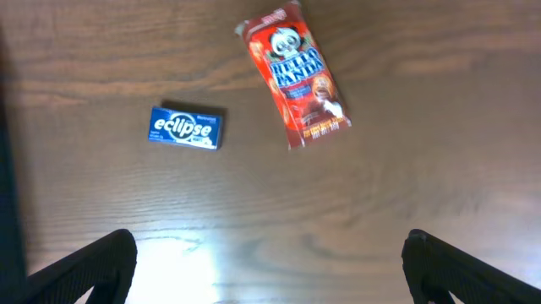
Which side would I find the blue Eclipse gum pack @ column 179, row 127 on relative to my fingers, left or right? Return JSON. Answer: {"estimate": "left"}
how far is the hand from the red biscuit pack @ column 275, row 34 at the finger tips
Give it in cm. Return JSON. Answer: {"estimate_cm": 23.7}
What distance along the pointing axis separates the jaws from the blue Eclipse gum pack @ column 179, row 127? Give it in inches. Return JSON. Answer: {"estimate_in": 8.2}
